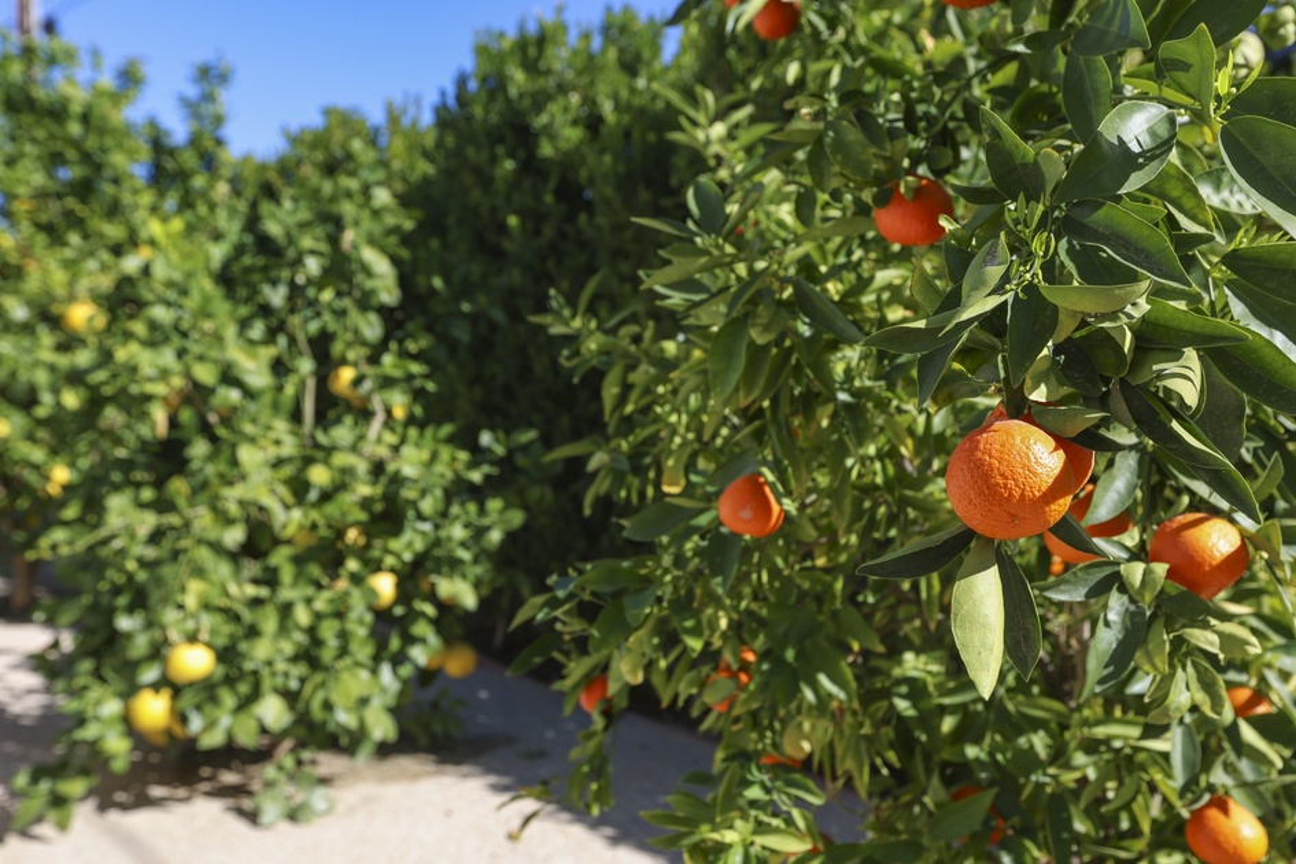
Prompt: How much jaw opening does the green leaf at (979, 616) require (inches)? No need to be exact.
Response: I'd estimate 1 inch.

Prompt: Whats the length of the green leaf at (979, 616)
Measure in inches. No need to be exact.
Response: Best guess, 3 inches.

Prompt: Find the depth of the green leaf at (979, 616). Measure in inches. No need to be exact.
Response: That's 26 inches.

